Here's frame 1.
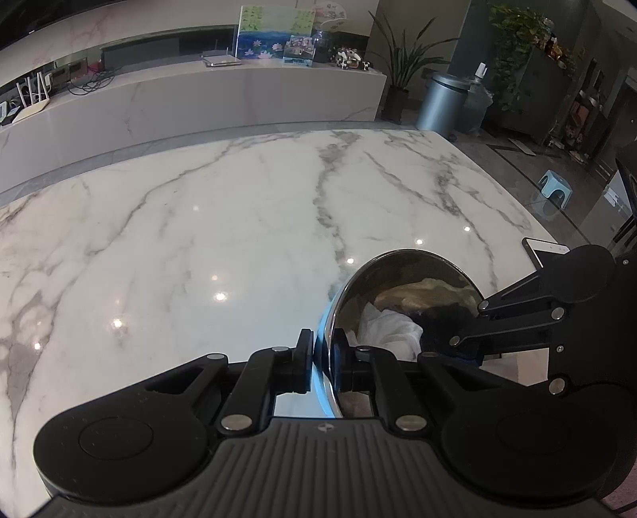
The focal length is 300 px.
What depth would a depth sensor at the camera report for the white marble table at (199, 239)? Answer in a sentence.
The depth of the white marble table at (199, 239) is 27.3 cm.
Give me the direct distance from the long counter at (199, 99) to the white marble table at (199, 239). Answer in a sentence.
The distance of the long counter at (199, 99) from the white marble table at (199, 239) is about 112.6 cm.
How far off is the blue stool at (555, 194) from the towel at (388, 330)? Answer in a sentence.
The straight-line distance between the towel at (388, 330) and the blue stool at (555, 194) is 215.3 cm.
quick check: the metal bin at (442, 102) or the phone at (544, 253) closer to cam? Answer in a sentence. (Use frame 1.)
Of the phone at (544, 253) and the metal bin at (442, 102), the one nearer the lens is the phone.
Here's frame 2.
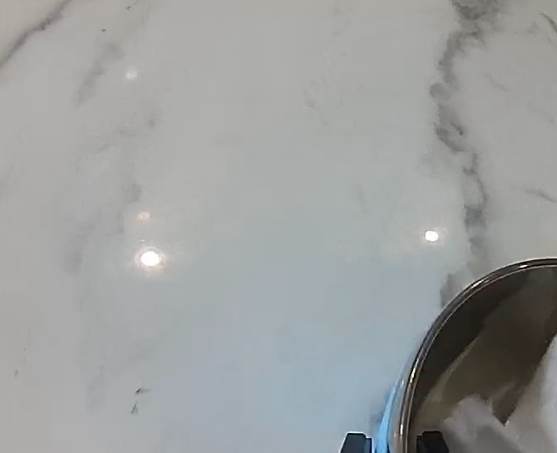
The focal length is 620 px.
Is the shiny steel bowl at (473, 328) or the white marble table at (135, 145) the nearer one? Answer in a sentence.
Between the shiny steel bowl at (473, 328) and the white marble table at (135, 145), the one closer to the camera is the shiny steel bowl.
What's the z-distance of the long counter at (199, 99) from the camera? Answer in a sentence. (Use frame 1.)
The z-distance from the camera to the long counter at (199, 99) is 106.2 cm.
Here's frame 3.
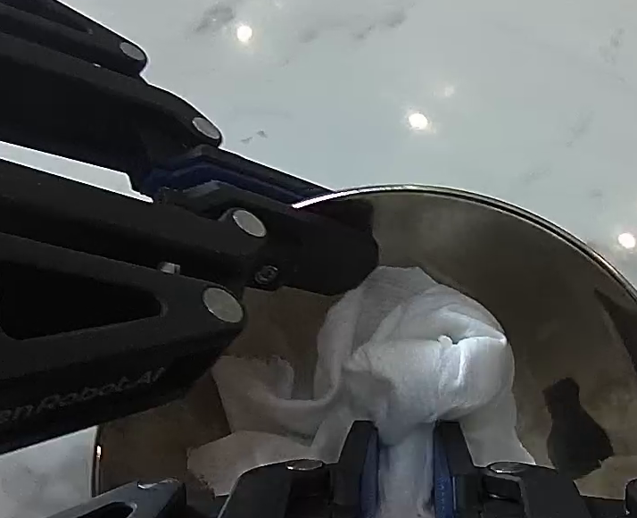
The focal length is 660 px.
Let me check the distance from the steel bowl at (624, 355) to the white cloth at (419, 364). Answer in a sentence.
The 3D distance between the steel bowl at (624, 355) and the white cloth at (419, 364) comes to 4.5 cm.
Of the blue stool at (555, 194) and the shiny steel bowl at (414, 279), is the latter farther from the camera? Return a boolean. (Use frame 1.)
False
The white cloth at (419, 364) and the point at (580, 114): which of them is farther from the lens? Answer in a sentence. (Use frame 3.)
Of the two, the white cloth at (419, 364) and the point at (580, 114), the farther is the point at (580, 114).
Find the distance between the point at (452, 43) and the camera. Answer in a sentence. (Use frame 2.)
The image puts the point at (452, 43) at a depth of 35.4 cm.
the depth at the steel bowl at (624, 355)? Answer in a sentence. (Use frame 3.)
The range from the camera to the steel bowl at (624, 355) is 13.0 cm.
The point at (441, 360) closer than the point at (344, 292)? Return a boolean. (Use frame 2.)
True
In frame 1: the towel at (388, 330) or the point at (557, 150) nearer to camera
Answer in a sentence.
Of the towel at (388, 330) and the point at (557, 150), the shallower in depth is the towel at (388, 330).
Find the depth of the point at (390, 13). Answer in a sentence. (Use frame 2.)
The point at (390, 13) is at a depth of 35.7 cm.
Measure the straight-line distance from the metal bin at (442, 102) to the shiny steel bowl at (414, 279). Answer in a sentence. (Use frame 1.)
distance from the metal bin at (442, 102) to the shiny steel bowl at (414, 279) is roughly 174.4 cm
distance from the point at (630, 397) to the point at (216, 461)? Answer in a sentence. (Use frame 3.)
The estimated distance from the point at (216, 461) to the point at (630, 397) is 9.2 cm.
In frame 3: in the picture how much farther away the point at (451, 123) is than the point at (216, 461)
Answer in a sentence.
The depth of the point at (451, 123) exceeds that of the point at (216, 461) by 10.2 cm.
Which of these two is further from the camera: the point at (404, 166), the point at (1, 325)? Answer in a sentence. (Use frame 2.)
As for the point at (404, 166) and the point at (1, 325), the farther away is the point at (404, 166).
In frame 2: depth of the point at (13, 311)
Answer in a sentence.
The point at (13, 311) has a depth from the camera of 20.0 cm.
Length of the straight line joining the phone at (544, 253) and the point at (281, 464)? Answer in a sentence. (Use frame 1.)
The phone at (544, 253) and the point at (281, 464) sit about 47.4 cm from each other.
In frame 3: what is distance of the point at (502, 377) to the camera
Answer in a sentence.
Relative to the camera, the point at (502, 377) sits at a depth of 12.9 cm.
